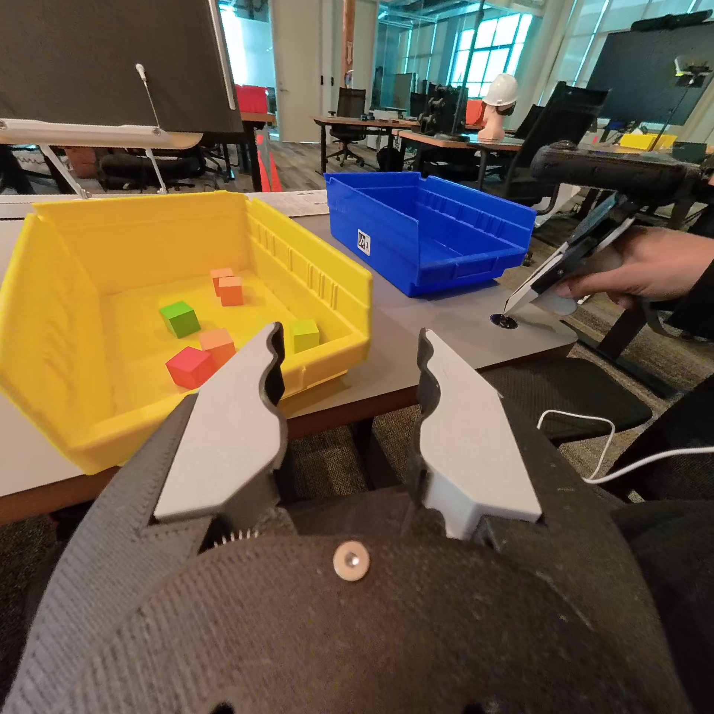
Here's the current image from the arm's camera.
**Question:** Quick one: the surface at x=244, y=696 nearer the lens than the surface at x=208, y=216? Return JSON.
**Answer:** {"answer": true}

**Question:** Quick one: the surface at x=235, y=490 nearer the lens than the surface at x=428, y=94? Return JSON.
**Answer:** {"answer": true}

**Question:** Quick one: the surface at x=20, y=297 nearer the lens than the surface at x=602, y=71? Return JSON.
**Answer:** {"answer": true}

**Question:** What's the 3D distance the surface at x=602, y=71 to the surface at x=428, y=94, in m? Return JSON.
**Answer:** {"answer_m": 4.564}

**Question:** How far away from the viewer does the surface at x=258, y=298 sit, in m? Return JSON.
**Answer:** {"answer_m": 0.384}

